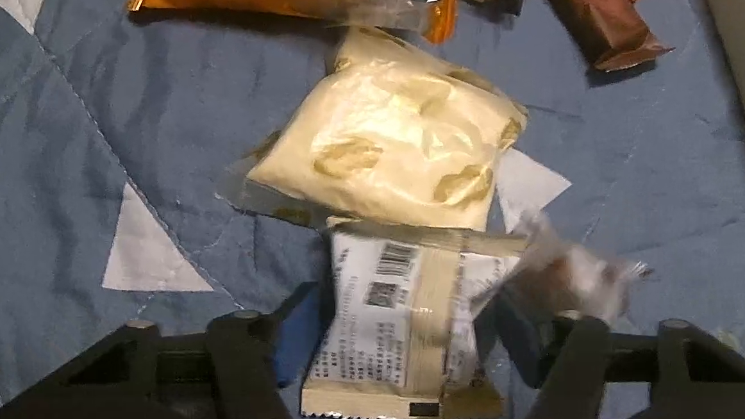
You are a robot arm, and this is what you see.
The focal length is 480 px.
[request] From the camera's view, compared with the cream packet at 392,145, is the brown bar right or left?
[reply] right
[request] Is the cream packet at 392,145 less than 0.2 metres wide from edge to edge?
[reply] yes
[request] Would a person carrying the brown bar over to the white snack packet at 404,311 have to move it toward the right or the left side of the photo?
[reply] left
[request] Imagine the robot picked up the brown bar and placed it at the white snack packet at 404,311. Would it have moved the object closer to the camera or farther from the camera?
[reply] closer
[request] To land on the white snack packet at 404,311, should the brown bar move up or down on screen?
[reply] down
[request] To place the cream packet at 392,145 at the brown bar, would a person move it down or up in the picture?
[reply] up
